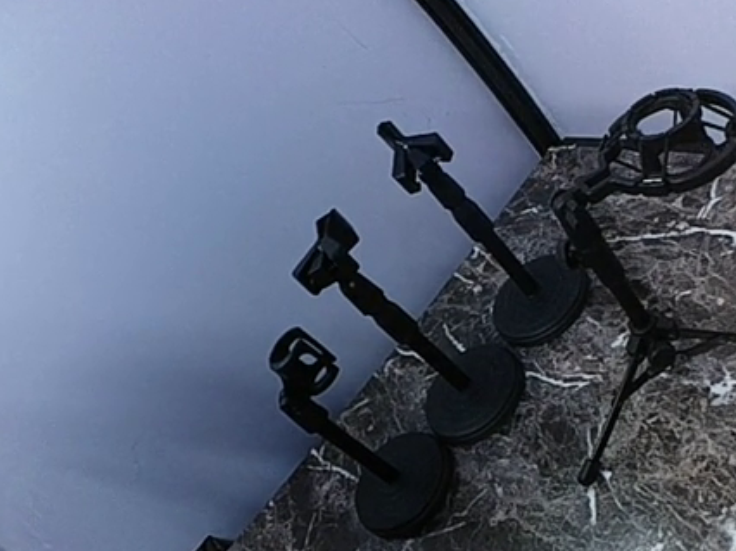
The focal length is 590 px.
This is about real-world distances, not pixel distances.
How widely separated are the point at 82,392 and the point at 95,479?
11.5 cm

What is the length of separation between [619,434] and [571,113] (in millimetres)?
464

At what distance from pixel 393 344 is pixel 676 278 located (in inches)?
15.36

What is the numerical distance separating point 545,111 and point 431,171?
1.267 ft

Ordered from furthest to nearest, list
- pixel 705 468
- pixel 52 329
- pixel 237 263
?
pixel 237 263
pixel 52 329
pixel 705 468

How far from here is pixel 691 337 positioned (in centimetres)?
43.2

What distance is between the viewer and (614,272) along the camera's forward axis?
0.370 meters

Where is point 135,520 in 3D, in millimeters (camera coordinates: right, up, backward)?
(-296, -310, -668)

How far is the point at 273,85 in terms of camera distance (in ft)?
2.148

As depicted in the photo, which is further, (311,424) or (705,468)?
(311,424)

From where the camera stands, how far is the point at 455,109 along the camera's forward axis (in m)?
0.762

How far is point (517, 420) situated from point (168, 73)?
50.7cm

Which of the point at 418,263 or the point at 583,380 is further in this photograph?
the point at 418,263

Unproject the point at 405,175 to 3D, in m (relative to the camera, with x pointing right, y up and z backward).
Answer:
(0.030, 0.081, -0.474)

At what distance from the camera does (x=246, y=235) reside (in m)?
0.672

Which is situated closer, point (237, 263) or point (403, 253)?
point (237, 263)

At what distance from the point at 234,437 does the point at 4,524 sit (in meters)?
0.323

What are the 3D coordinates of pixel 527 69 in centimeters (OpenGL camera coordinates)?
(20.9, 27.0, -72.7)

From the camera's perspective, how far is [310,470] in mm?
671

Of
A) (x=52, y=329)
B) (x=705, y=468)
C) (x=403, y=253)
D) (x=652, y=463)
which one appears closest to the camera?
(x=705, y=468)

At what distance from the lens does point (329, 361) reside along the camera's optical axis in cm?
46.5

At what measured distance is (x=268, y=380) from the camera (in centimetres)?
71.4

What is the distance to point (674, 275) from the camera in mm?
489
